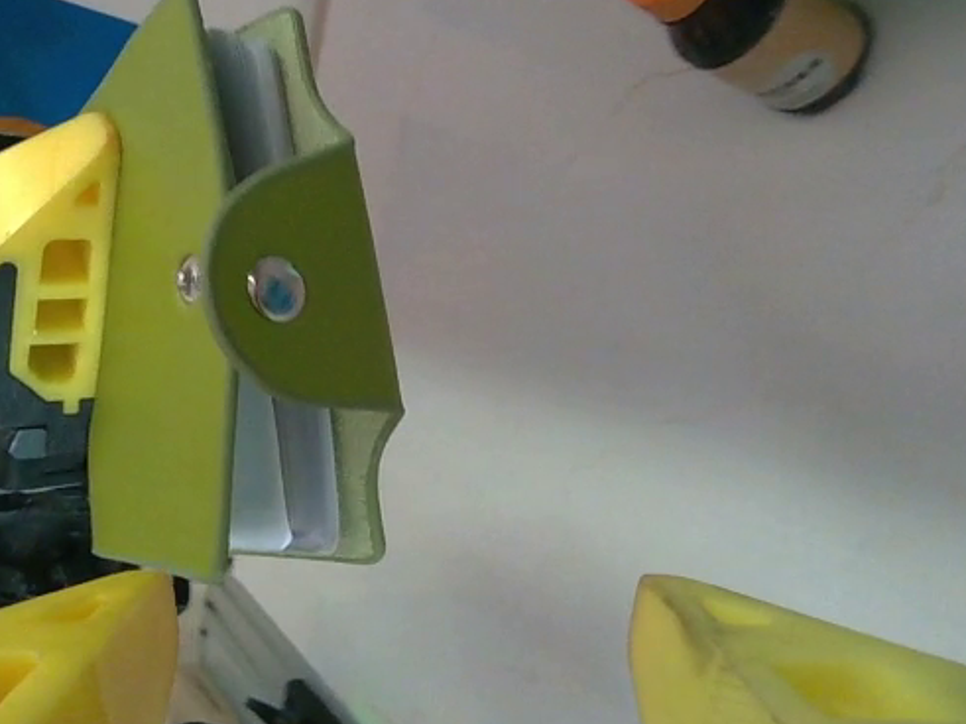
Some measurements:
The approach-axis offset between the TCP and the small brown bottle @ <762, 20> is 20.2 centimeters.
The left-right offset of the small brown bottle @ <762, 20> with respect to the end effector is 11.7 centimeters right.
